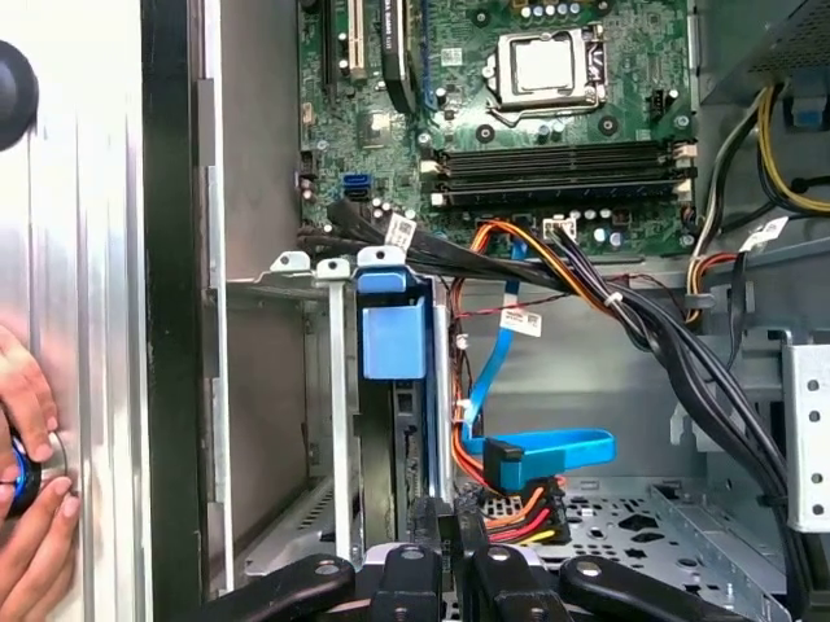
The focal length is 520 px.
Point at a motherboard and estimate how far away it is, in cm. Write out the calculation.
Pixel: (454, 115)
Endpoints: (301, 128), (694, 128)
Size in pixels = 694 - 301 = 393 px
Real size ≈ 24.4 cm
Depth = focal length * real size / size in pixels = 520 * 24.4 / 393 = 32.3 cm
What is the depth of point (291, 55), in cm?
33.0
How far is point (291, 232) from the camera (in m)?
0.31
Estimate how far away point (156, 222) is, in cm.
17.9
